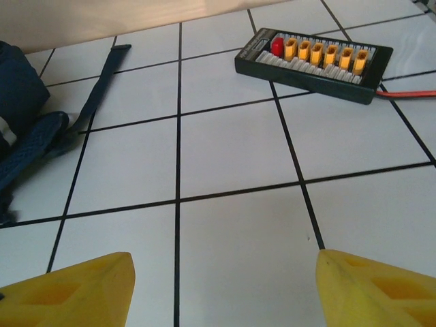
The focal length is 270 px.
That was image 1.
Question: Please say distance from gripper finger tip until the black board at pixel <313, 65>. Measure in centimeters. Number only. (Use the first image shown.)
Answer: 24.1

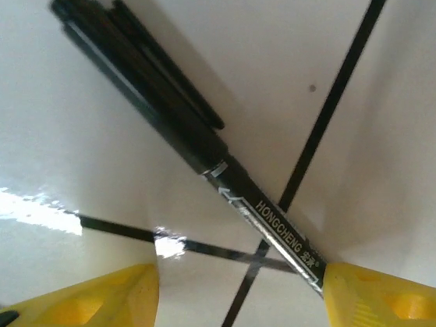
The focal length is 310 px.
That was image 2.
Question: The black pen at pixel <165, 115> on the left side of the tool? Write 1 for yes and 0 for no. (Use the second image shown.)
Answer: 1

